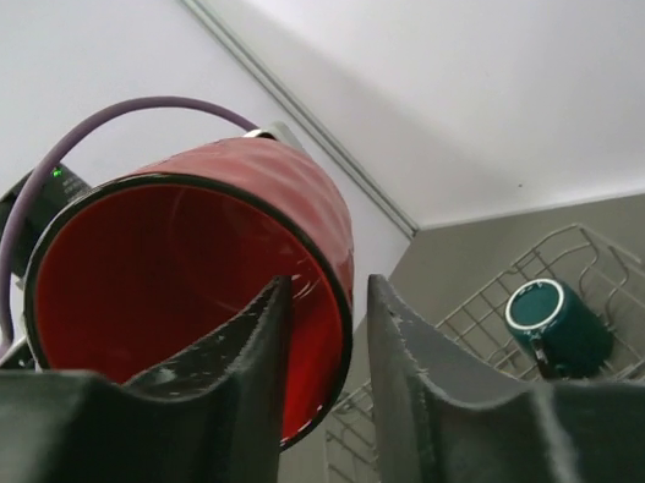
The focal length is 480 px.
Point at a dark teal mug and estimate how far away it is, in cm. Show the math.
Pixel: (555, 327)
Endpoints: (530, 354), (587, 305)
Apparent span = sqrt((587 - 530)^2 + (354 - 305)^2) = 75 px
Real span: about 8.3 cm
Distance = focal length * real span / apparent span = 480 * 8.3 / 75 = 53.1 cm
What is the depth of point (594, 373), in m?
0.525
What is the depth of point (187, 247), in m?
0.177
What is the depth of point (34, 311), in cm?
12.5
